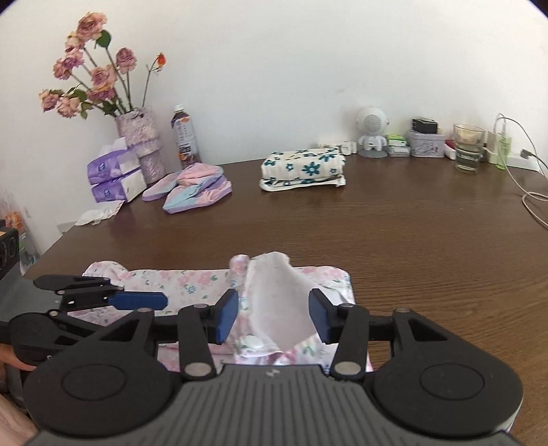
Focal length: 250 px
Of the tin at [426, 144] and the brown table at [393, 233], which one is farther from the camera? The tin
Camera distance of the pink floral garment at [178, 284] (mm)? 284 millimetres
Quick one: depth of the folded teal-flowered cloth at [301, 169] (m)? 0.49 metres
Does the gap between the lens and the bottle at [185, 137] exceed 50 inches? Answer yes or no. No
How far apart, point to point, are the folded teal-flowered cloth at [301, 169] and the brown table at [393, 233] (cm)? 23 centimetres
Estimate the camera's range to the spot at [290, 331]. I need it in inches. 7 inches
